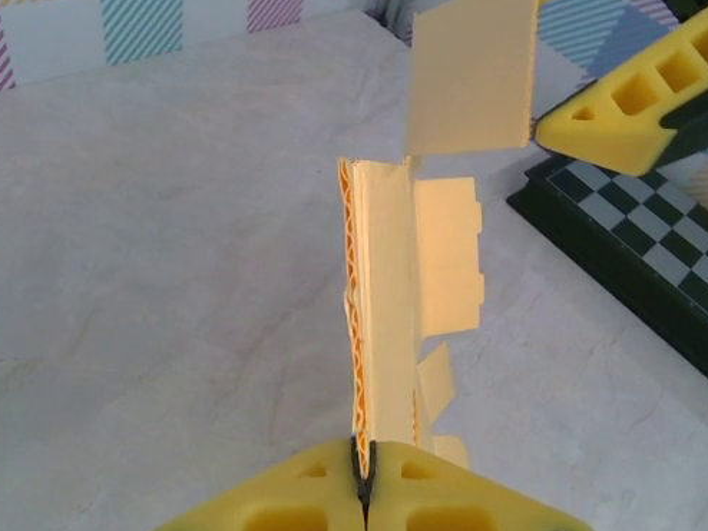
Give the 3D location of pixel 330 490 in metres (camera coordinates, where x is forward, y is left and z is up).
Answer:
(0.073, 0.003, -0.029)

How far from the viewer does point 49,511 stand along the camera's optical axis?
317 millimetres

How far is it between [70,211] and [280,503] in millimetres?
440

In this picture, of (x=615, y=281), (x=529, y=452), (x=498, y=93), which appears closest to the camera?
(x=498, y=93)

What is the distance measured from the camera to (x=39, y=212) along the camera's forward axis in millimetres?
438

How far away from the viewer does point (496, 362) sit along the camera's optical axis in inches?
18.24

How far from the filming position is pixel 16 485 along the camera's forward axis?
320 millimetres

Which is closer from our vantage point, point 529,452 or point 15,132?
point 529,452

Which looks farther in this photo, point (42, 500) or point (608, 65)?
point (608, 65)

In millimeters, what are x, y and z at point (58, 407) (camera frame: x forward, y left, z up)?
(353, 185, -89)

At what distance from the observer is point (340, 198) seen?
21.13 inches

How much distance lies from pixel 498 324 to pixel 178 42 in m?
0.45

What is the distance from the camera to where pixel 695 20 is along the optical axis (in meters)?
0.15

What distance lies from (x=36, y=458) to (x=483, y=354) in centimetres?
32.6

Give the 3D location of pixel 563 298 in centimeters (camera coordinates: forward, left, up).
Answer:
(53.1, -19.9, -3.1)

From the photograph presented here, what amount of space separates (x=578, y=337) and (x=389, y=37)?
47.4cm

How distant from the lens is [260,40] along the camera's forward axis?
66.9cm

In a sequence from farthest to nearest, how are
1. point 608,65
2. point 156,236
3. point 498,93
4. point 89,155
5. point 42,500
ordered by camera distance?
point 608,65 → point 89,155 → point 156,236 → point 42,500 → point 498,93

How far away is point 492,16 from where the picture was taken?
0.422 ft

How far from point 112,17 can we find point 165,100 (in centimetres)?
8.9

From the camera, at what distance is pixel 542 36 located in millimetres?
701

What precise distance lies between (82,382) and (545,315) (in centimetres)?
38.1

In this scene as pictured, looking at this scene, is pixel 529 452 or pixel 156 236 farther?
pixel 156 236
